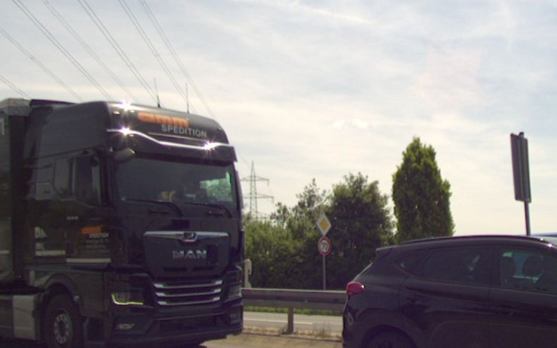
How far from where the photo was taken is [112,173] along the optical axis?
39.8 ft

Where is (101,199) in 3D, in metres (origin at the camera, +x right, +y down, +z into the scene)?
(-2.63, 0.39, 10.92)

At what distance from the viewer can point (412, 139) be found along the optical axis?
3131 centimetres

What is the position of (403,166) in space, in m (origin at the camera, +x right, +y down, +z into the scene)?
(5.43, -0.31, 30.85)

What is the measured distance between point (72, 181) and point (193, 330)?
2717 mm

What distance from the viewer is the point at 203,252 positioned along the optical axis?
34.9 feet

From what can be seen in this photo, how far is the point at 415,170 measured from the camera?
99.5ft

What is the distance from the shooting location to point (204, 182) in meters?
12.0

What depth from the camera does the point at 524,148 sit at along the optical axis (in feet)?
31.9

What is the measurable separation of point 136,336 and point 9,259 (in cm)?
336

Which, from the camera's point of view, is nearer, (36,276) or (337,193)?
(36,276)

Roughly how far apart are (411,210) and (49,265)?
2141 cm

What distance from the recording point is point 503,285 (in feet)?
21.0

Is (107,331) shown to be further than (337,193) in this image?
No

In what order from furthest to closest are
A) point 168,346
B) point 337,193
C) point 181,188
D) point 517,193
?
point 337,193
point 181,188
point 168,346
point 517,193

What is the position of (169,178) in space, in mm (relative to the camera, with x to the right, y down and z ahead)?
(-1840, 90, 12424)

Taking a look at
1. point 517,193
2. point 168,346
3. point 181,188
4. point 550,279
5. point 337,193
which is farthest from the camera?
point 337,193

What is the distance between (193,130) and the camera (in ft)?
36.2

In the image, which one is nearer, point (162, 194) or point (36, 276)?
point (36, 276)

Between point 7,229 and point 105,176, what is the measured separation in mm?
2791

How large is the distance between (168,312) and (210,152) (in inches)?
96.5

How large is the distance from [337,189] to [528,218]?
45.2 m

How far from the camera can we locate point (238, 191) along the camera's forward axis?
1140 cm
